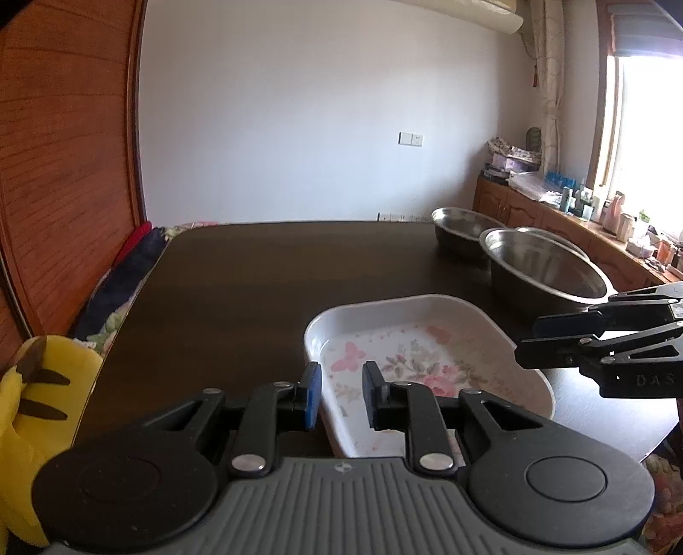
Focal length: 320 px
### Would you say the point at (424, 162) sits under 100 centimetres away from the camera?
no

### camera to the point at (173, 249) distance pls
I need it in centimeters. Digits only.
37

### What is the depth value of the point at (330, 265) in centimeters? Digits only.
35

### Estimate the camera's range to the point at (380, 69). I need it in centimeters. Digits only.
161

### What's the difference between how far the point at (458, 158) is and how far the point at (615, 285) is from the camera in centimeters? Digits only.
94

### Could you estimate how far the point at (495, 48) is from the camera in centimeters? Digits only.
155

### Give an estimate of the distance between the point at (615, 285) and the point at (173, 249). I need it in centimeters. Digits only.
157

